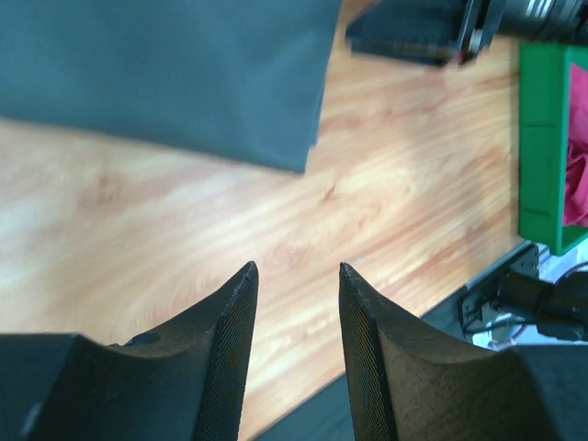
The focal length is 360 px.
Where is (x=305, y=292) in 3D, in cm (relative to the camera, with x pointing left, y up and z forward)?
(-0.5, -6.9, 35.8)

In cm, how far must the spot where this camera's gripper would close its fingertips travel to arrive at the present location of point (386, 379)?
8.5

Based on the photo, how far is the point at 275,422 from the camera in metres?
0.367

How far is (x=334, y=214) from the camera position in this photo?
36.0cm

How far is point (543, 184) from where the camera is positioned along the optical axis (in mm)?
494

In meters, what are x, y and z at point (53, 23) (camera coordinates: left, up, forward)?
(0.140, 0.114, 0.202)

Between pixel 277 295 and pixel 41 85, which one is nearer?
pixel 41 85

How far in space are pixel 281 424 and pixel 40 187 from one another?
0.310 meters

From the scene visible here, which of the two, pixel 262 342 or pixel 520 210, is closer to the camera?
pixel 262 342

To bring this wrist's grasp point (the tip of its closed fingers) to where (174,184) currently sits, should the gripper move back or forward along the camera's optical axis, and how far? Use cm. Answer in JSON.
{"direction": "forward", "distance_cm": 12.4}

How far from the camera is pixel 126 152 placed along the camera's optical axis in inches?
9.94

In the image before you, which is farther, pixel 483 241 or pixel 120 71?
pixel 483 241

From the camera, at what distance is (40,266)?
238mm

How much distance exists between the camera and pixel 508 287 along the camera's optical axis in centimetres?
51.3

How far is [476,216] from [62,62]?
481 millimetres

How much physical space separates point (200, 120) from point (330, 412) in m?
0.339

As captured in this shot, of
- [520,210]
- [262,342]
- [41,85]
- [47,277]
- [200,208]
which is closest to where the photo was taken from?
[41,85]

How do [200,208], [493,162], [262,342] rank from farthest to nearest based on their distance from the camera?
[493,162] → [262,342] → [200,208]

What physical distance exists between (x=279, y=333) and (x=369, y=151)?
0.205 m

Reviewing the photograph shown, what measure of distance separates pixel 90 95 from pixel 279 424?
0.342 m

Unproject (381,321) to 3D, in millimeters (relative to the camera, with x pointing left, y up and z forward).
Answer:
(-20, -24, 86)

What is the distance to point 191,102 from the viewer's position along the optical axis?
9.64 inches

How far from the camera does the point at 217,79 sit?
251 millimetres

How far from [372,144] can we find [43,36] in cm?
27.8

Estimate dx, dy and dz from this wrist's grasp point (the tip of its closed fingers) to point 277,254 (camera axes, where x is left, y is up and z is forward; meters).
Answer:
(0.020, -0.009, 0.184)

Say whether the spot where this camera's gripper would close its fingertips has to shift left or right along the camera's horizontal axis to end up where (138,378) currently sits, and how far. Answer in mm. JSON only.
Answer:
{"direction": "left", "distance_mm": 20}

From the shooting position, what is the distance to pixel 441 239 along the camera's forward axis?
1.497ft
